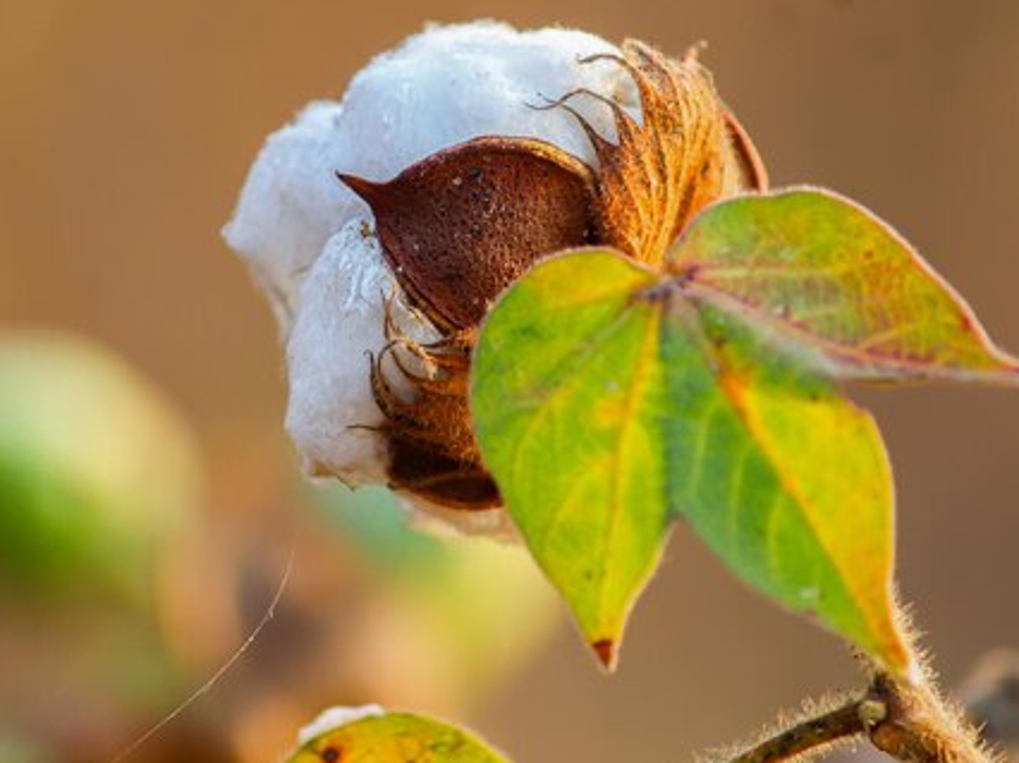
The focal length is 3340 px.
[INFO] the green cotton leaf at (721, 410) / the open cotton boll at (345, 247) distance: 0.043 meters
